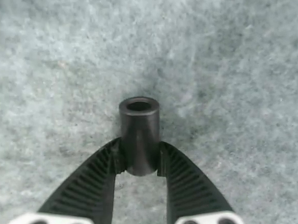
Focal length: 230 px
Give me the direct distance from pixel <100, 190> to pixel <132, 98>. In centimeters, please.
4.5 centimeters
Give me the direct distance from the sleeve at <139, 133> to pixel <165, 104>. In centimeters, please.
2.4 centimeters
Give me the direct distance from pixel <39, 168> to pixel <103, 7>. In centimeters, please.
9.1 centimeters
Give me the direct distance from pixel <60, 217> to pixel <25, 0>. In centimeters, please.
9.5 centimeters
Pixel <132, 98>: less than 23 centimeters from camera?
yes
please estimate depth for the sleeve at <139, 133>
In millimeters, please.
104 millimeters
